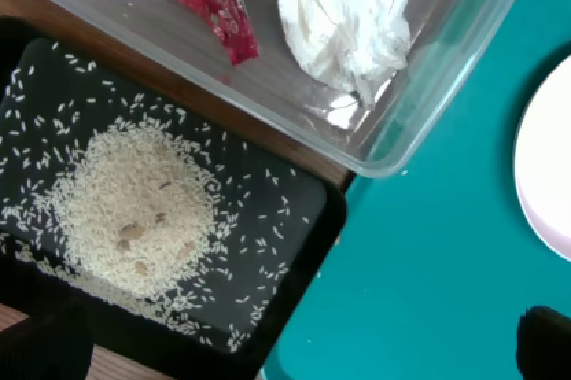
Query: Suppose the rice gets nudged to the left in the picture; would it end up more centred?
Result: no
Query: In a top-bottom mirrored copy of this photo, which side shows the rice, right or left?
Result: left
